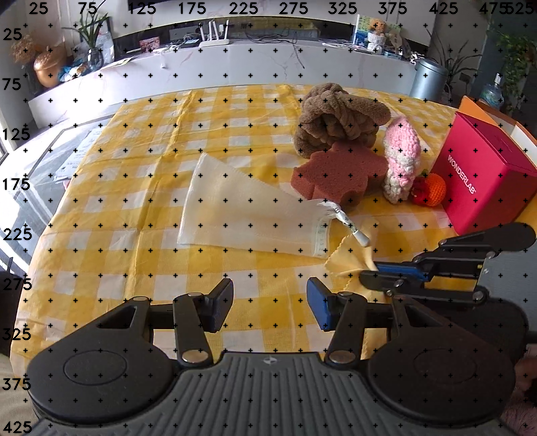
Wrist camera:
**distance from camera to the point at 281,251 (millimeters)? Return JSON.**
{"result_mm": 230}

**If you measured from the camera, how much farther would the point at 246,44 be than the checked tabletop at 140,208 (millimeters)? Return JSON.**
{"result_mm": 1011}

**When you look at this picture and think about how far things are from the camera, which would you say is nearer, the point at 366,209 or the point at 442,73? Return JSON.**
{"result": "point at 366,209"}

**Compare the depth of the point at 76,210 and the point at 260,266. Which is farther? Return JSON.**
{"result": "point at 76,210"}

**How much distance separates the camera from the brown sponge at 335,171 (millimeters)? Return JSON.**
{"result_mm": 262}

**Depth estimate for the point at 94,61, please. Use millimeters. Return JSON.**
{"result_mm": 1146}

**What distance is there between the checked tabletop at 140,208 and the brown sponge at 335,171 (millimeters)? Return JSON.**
{"result_mm": 224}

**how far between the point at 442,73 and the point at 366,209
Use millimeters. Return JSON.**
{"result_mm": 1819}

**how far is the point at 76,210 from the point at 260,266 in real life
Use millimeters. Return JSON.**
{"result_mm": 257}

